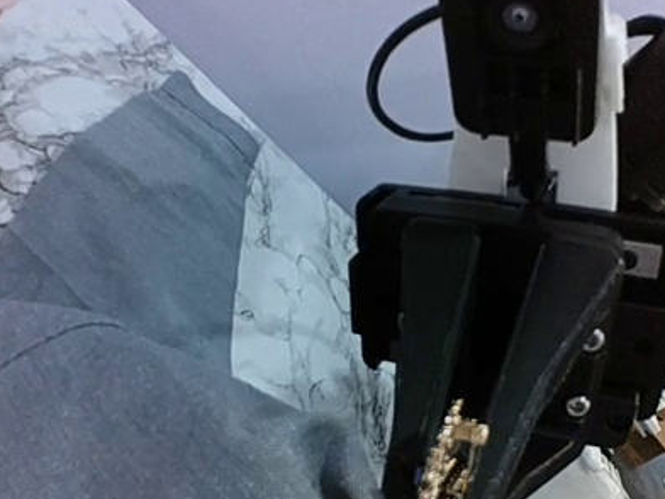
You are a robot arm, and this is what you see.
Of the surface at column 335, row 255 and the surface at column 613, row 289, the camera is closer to the surface at column 613, row 289.
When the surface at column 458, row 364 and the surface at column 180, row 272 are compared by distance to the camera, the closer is the surface at column 458, row 364.
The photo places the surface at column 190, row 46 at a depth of 0.622 m.
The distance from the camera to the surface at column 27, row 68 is 0.364 m.
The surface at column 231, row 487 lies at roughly 0.102 m from the camera.
